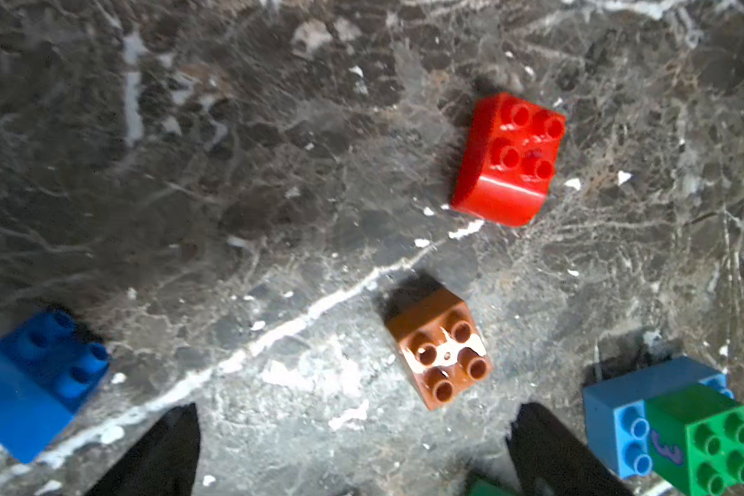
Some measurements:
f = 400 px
In this image, the orange brick at column 439, row 346 sits on the gripper's right.
The remaining forward travel before the fingers are even with the orange brick at column 439, row 346 is 0.06 m.
